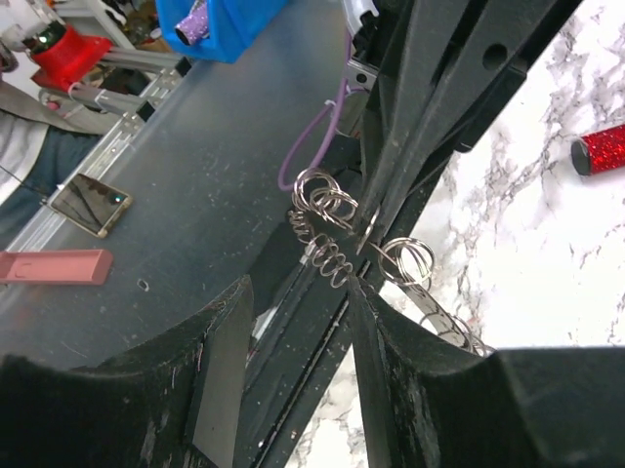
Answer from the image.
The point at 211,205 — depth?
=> It's about 535 mm away.
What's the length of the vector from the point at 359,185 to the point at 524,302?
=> 217 mm
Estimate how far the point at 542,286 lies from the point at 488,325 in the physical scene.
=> That's roughly 60 mm.
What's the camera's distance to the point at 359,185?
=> Roughly 462 mm from the viewpoint.
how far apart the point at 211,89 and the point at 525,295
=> approx 591 mm
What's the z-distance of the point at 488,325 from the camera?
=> Its depth is about 343 mm.
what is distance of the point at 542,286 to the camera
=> Approximately 344 mm.
